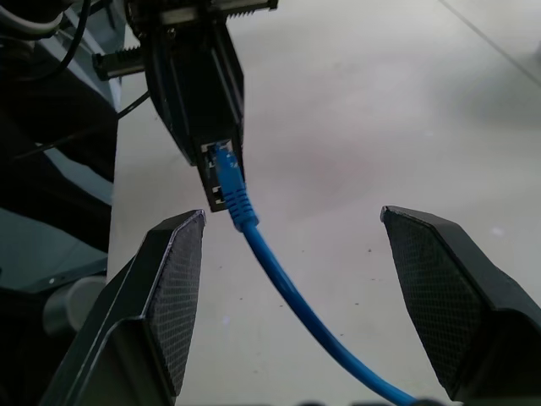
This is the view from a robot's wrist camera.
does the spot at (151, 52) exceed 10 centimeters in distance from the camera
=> yes
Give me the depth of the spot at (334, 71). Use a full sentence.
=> The distance from the camera to the spot at (334, 71) comes out to 32.8 centimeters.
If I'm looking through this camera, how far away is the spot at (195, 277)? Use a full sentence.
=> The distance from the camera to the spot at (195, 277) is 9.1 centimeters.
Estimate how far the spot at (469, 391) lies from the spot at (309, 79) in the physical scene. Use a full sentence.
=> Measured point to point, the spot at (309, 79) and the spot at (469, 391) are 30.6 centimeters apart.
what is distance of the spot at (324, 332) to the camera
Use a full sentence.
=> In camera coordinates, the spot at (324, 332) has a depth of 9.2 centimeters.
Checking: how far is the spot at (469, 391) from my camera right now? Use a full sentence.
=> The distance from the camera to the spot at (469, 391) is 6.6 centimeters.
